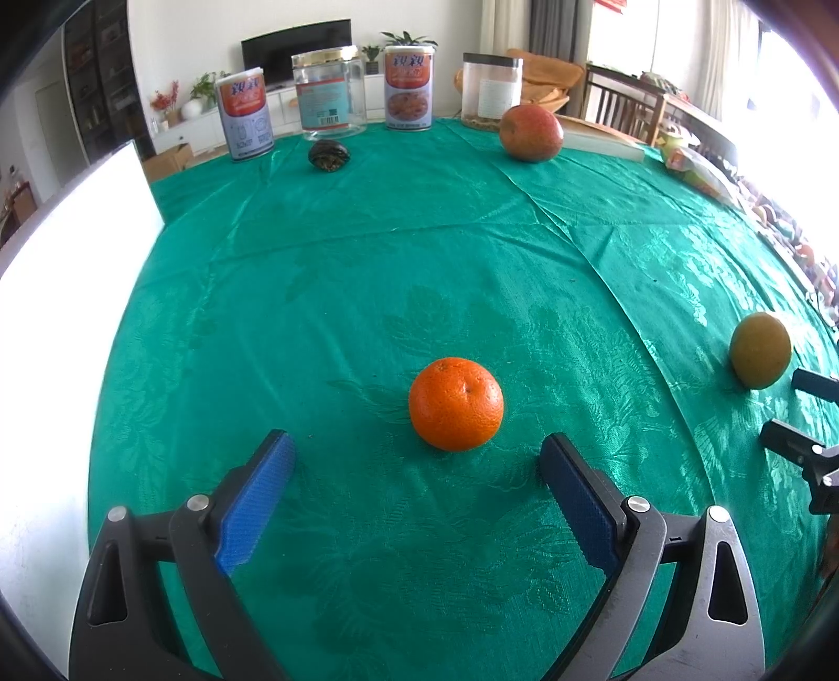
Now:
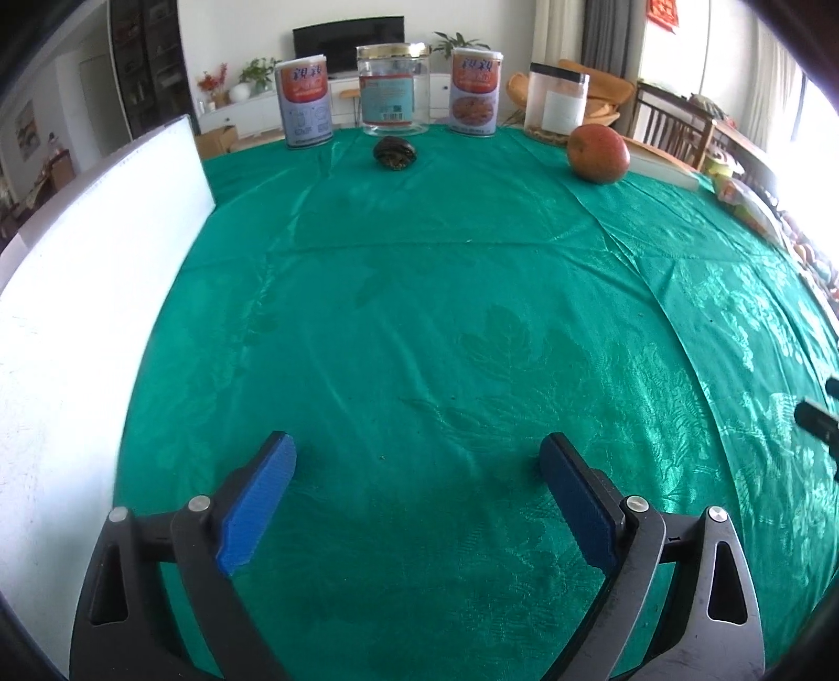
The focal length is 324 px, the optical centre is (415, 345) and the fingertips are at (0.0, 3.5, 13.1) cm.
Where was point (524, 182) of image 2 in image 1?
[455, 168]
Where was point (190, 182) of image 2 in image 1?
[139, 203]
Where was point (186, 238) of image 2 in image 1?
[138, 258]
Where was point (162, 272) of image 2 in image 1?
[117, 292]
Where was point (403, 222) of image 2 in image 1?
[333, 219]
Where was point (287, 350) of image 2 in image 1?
[226, 349]
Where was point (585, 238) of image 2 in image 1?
[514, 214]
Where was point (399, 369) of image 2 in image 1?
[324, 354]
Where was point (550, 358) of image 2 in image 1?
[472, 329]
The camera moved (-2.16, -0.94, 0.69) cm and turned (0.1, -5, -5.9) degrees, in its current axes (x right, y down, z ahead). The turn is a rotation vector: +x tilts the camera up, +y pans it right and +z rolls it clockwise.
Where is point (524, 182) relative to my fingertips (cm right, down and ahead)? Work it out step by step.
Match in image 1: (455, 168)
Lens distortion: too large to triangulate
Depth ≈ 25.2 cm
Right of the camera ≈ 9.8 cm
Down from the camera ≈ -14.7 cm
From the fingertips = (right, down, depth) − fingertips = (9.8, -14.7, 25.2) − (0.0, 3.5, 13.1) = (9.8, -18.2, 12.1) cm
Is that point where the fingertips would close? no
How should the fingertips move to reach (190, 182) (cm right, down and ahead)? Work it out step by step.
Match in image 1: (139, 203)
Lens distortion: too large to triangulate
Depth ≈ 19.2 cm
Right of the camera ≈ -18.3 cm
Down from the camera ≈ -13.3 cm
From the fingertips = (right, down, depth) − fingertips = (-18.3, -13.3, 19.2) − (0.0, 3.5, 13.1) = (-18.3, -16.8, 6.1) cm
Is that point where the fingertips would close? no
